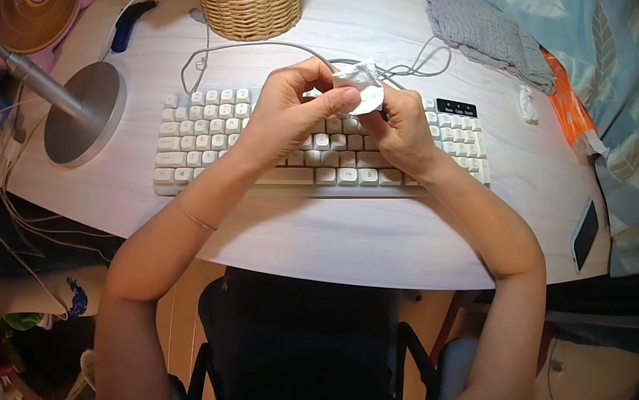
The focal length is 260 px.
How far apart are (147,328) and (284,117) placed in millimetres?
248

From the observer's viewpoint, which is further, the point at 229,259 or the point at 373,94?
the point at 229,259

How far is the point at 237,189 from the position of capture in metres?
0.212

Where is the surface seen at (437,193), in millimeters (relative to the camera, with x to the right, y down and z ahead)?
(127, -6, 264)

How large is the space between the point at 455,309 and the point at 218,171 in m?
1.284

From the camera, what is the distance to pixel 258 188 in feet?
0.901

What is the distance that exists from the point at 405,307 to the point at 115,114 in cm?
99.8

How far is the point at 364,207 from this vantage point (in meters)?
0.290

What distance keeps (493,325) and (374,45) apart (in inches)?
16.00

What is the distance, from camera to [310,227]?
282 mm

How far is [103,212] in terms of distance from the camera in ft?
0.840

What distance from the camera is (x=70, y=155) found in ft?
0.812

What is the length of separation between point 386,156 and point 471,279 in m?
0.211

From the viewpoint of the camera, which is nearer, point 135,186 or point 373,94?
point 373,94

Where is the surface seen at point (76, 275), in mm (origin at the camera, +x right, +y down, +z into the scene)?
(-788, 271, 563)

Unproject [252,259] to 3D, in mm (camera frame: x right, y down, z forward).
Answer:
(-71, 64, 272)

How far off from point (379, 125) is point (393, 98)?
0.032m

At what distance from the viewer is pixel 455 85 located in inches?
13.45

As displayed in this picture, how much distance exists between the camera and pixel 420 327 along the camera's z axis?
967 mm

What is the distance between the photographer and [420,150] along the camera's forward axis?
0.234 metres
